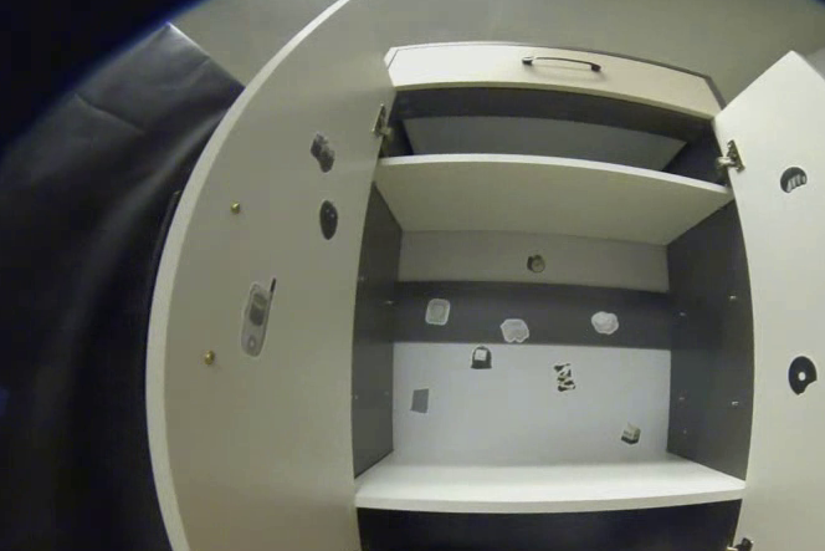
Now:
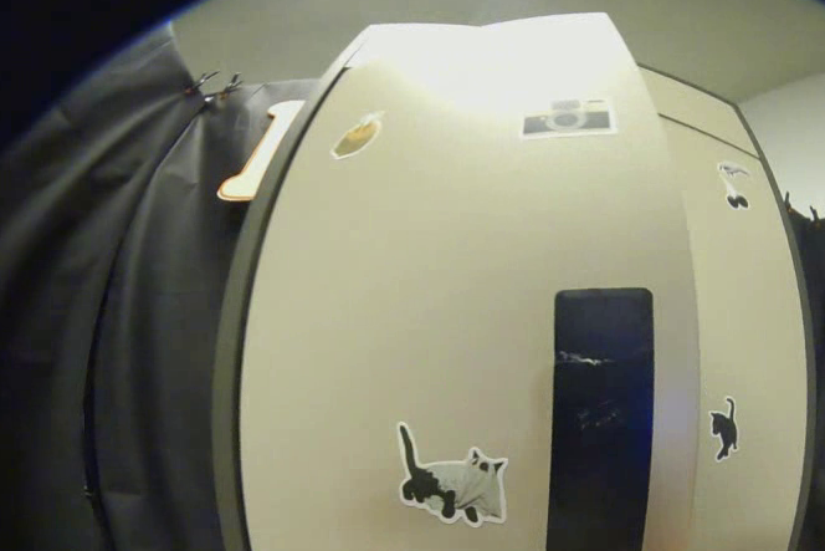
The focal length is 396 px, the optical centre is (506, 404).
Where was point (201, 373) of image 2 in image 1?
hidden
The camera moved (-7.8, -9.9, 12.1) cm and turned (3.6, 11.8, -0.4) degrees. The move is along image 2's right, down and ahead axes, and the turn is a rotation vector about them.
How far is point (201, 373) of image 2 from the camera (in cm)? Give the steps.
Match in image 1: hidden, so can't triangulate
Depth by eye ≈ 50.5 cm
